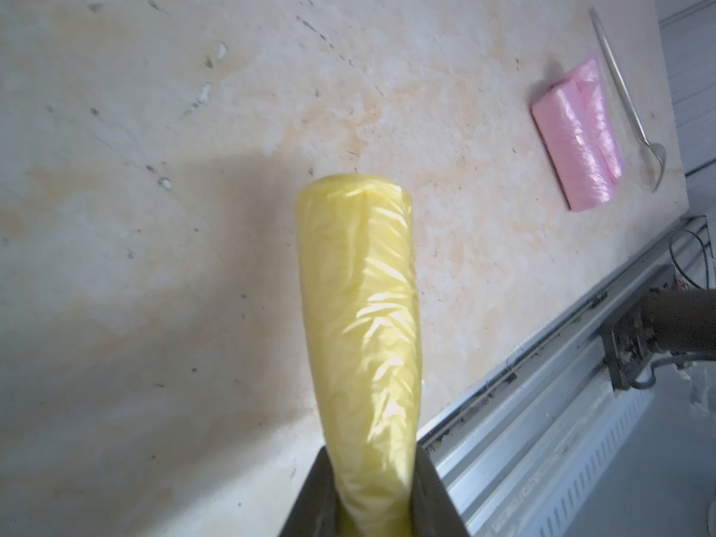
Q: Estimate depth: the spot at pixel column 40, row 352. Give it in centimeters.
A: 10.2 cm
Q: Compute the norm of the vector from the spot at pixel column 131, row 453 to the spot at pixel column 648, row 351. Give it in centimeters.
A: 45.3 cm
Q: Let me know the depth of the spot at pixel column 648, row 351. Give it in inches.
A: 12.5 in
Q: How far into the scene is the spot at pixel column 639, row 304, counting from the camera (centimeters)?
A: 32.6 cm
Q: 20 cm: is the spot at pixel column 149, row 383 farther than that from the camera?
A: no
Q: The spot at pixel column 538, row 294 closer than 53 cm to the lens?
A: yes
